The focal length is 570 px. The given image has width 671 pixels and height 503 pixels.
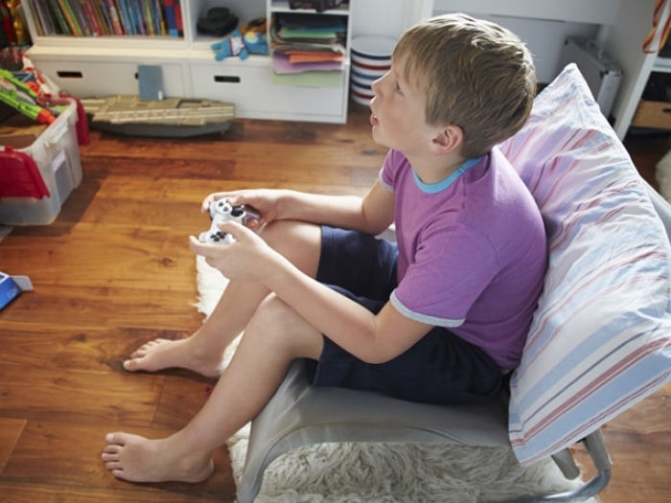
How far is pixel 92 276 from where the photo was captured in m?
1.52

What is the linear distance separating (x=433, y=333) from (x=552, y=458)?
41 cm

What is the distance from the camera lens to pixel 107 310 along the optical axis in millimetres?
1424

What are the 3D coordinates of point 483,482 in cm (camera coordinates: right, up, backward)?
(29, -45, -110)

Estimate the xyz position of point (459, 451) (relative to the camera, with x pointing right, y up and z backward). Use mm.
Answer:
(249, -402, -1142)

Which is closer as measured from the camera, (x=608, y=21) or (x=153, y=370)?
(x=153, y=370)

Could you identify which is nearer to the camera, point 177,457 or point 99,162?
point 177,457

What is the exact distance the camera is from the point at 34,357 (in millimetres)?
1296

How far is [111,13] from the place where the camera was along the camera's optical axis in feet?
7.02

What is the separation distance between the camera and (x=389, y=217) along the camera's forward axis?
1.09 m

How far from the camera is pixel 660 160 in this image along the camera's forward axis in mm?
2137

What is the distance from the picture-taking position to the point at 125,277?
4.99 feet

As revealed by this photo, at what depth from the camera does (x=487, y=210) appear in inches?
30.0

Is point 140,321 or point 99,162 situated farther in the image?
point 99,162

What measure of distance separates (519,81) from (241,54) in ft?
5.35

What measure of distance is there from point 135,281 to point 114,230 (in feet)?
0.82

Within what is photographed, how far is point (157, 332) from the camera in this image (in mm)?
1371

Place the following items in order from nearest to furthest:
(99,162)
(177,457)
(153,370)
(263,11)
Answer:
(177,457) < (153,370) < (99,162) < (263,11)

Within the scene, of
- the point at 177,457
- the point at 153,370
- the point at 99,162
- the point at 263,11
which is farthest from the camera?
the point at 263,11

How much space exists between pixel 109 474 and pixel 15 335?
1.55 feet

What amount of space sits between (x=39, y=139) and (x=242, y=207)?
859 millimetres

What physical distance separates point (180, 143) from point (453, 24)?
5.16 feet

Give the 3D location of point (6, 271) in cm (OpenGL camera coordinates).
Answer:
(-87, -5, -151)
